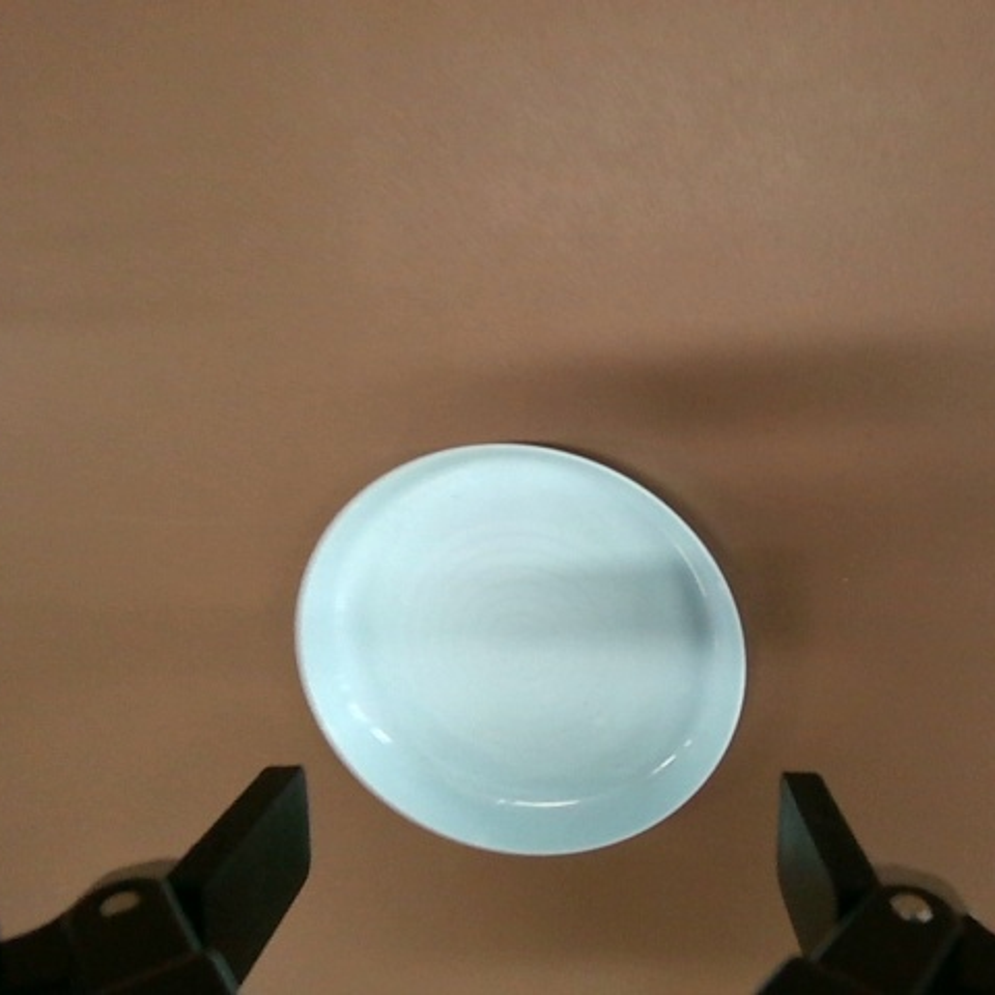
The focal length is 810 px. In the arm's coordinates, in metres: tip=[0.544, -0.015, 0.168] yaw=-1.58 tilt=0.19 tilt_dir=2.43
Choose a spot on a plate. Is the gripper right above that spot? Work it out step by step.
Plate: pixel (521, 649)
Going straight down, the gripper lands at: (623, 546)
Error right in the image ≈ -0.044 m
Error up in the image ≈ -0.047 m
Image right, in the arm's axes = (cos(yaw), sin(yaw)) = (cos(-1.58), sin(-1.58)) = (-0.009, -1.000)
Image up, in the arm's axes = (-sin(yaw), cos(yaw)) = (1.000, -0.009)
Move = error right × image right + error up × image up = -0.044 × (-0.009, -1.000) + (-0.047) × (1.000, -0.009) = (-0.047, 0.044) m
New position = tip + move = (0.544, -0.015) + (-0.047, 0.044) = (0.497, 0.029) m
Distance to move = √((-0.047)² + 0.044²) = 0.064 m
Lined up (within 0.02 m)? 0.064 ≥ 0.02, so no
